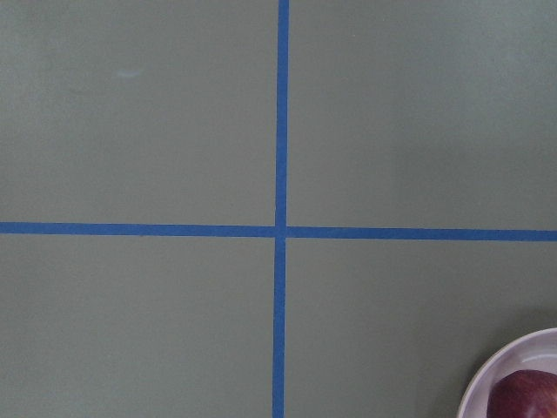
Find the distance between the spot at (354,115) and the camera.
37.7 centimetres
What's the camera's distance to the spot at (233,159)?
37.0 centimetres
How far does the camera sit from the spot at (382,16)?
38.5 centimetres
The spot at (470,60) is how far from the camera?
38.4 centimetres
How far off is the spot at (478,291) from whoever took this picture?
36.7 centimetres
